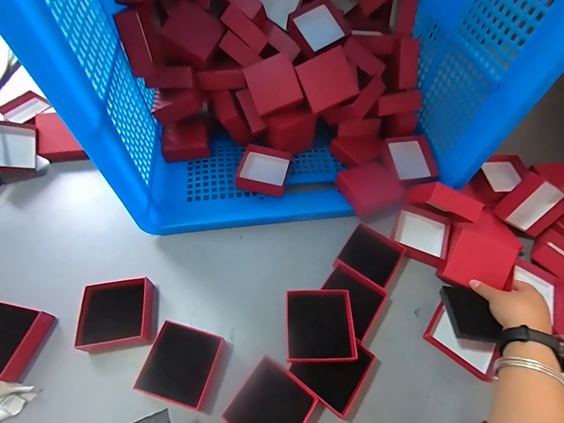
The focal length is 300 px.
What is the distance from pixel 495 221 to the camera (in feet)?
1.72

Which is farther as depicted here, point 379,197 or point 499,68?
point 379,197

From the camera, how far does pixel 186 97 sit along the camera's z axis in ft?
1.78

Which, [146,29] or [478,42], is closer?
[478,42]

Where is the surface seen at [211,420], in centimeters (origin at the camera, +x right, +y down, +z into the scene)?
(-9.1, 27.0, 38.2)

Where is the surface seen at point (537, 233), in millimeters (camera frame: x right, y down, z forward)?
(459, 40, 532)

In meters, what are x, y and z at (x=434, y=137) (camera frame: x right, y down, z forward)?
(0.287, -0.141, 0.561)

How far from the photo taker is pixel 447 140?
1.725 ft

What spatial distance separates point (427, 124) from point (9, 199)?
0.81m

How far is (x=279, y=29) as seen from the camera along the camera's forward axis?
590 mm

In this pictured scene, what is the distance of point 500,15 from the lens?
0.39 metres

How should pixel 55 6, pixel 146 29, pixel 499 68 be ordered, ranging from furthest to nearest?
pixel 146 29 → pixel 499 68 → pixel 55 6

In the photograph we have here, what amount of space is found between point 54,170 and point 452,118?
30.09 inches

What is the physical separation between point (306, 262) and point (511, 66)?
16.40 inches

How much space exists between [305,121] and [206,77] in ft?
0.67

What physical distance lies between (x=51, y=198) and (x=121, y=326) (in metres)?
0.32

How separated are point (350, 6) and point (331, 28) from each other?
0.455ft

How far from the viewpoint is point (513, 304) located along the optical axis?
0.38 meters

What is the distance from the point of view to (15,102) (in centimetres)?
66.2

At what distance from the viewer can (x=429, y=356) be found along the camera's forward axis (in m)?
0.43

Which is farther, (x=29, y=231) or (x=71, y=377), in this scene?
(x=29, y=231)

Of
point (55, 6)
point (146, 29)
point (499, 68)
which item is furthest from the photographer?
point (146, 29)

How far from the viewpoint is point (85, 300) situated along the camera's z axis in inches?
16.73
